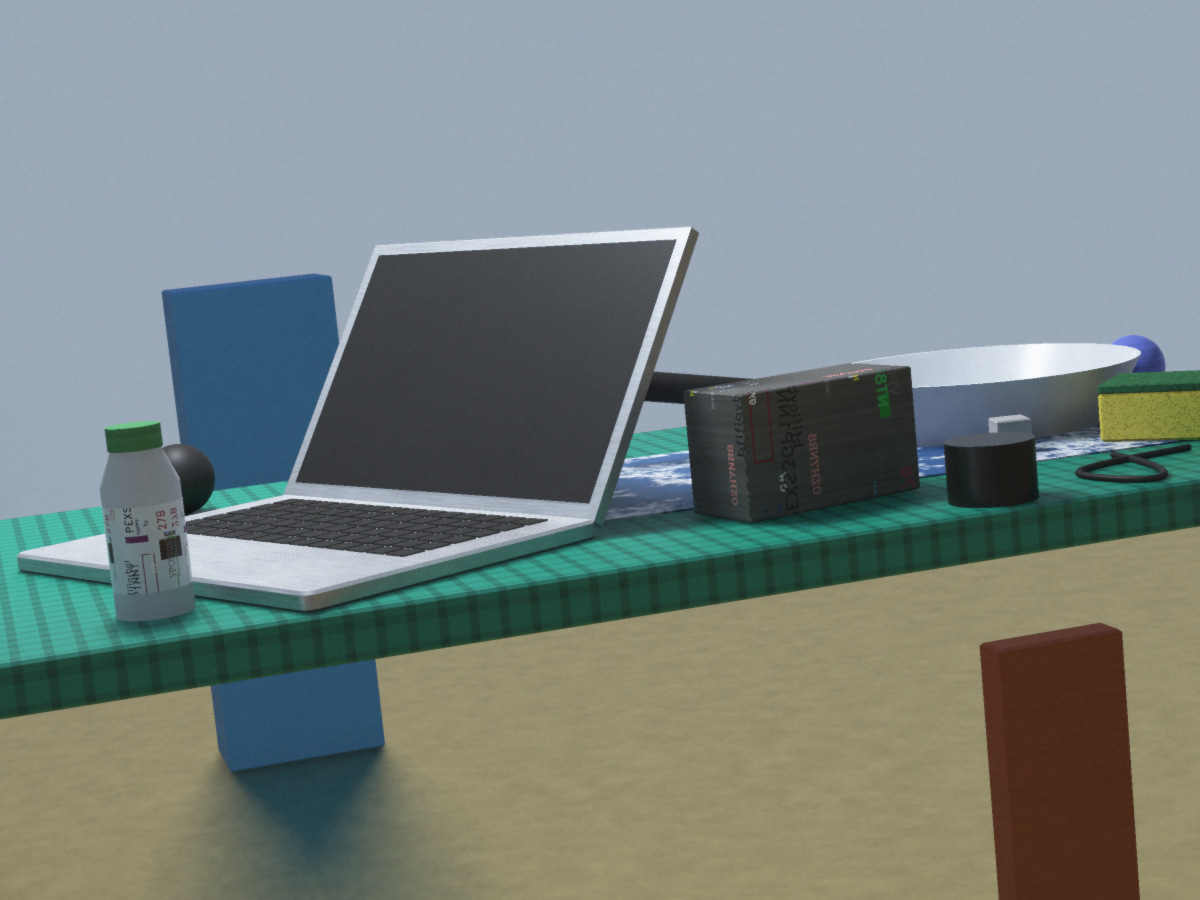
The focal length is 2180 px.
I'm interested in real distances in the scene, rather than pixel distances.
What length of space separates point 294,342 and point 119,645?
128.48 inches

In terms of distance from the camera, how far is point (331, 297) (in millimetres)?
4367

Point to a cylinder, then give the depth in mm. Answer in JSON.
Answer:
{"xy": [991, 470], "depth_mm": 1271}

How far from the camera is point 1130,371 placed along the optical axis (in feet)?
5.106

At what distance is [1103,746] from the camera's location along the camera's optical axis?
2874 mm

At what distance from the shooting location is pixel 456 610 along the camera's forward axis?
1175 mm

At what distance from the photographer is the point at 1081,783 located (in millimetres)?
2870

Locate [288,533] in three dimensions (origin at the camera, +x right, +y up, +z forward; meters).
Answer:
(-0.193, -0.052, 1.350)

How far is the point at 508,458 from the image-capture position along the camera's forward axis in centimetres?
137.4

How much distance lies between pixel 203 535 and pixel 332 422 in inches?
6.72

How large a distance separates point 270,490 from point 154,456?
18.06 inches

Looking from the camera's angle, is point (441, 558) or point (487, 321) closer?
point (441, 558)

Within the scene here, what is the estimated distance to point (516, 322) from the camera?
1.425 metres

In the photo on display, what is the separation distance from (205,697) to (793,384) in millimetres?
3964

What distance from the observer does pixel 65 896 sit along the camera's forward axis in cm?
372.4

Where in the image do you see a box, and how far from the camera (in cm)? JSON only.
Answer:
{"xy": [801, 441], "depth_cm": 130.7}

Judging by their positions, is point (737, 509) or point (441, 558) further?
point (737, 509)

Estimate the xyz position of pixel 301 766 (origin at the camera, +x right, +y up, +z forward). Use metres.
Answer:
(-0.602, -0.638, 4.404)

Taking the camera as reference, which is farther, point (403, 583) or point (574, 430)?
point (574, 430)
